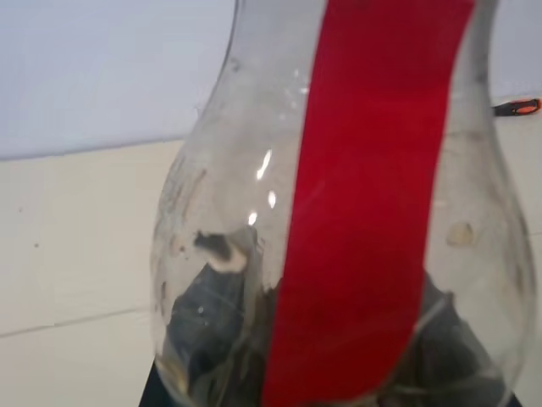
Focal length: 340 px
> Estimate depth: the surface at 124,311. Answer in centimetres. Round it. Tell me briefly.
It's about 23 centimeters away.
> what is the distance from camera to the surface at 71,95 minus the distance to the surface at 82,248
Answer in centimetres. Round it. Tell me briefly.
by 18 centimeters
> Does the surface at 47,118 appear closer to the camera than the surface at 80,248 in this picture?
no
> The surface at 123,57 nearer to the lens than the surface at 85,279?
no
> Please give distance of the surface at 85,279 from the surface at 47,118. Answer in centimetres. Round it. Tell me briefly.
approx 34 centimeters
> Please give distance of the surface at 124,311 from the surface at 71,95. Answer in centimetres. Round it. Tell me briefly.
Best guess: 38 centimeters.
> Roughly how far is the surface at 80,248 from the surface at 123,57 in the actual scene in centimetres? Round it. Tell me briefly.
About 29 centimeters apart.
